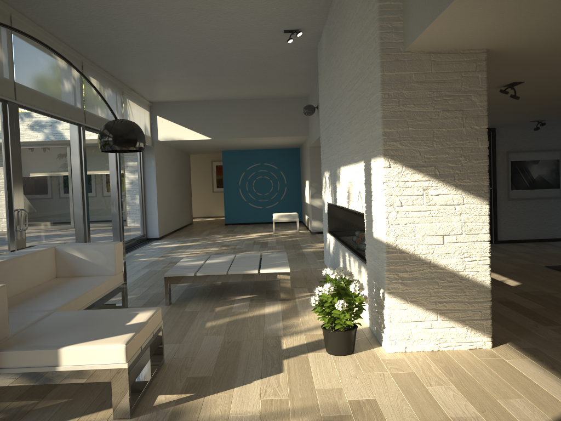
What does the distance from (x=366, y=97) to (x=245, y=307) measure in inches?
86.8

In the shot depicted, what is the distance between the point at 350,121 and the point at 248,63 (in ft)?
12.5

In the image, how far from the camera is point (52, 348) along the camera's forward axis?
7.83 feet

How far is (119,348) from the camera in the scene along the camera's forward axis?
2388 mm

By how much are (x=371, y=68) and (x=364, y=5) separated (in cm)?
51

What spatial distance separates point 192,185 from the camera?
18.1 meters

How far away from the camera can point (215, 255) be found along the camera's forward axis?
19.2 ft

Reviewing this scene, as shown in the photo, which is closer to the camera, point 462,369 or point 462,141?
point 462,369

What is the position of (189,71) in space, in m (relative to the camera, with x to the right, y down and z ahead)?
(-1.50, -2.19, 8.01)

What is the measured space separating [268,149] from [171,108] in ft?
13.4

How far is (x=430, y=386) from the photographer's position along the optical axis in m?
2.65

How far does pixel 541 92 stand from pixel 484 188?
7.63ft

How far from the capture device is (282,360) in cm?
312

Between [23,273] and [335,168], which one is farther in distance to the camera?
[335,168]

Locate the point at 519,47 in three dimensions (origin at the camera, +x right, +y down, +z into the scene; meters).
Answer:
(1.54, -1.01, 3.12)

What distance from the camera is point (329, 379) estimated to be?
279cm

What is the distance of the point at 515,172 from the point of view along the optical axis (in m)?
8.20

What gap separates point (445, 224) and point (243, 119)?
26.5 feet

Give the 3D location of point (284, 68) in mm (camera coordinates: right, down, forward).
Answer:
(59, -2244, 8020)

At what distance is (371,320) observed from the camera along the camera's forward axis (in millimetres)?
3720

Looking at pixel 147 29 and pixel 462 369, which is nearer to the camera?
pixel 462 369

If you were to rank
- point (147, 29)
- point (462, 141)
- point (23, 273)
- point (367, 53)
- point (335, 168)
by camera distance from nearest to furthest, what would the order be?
point (462, 141) → point (367, 53) → point (23, 273) → point (335, 168) → point (147, 29)

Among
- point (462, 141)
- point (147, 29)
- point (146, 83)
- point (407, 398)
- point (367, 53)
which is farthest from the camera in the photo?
point (146, 83)
